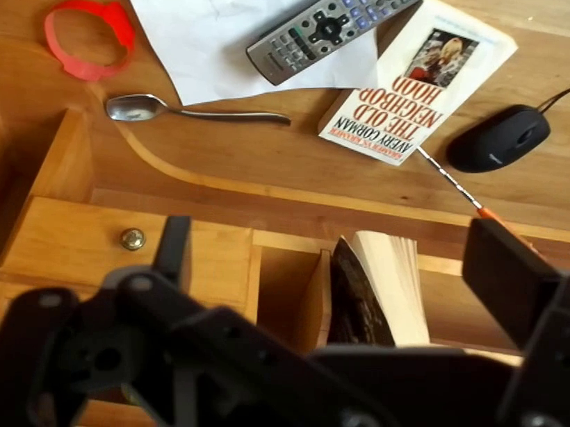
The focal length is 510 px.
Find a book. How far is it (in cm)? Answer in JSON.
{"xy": [447, 51], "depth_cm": 46.7}
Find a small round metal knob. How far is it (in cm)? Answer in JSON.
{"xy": [132, 235], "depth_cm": 43.6}
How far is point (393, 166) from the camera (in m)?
0.606
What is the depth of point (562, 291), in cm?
11.4
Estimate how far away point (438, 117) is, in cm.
52.4
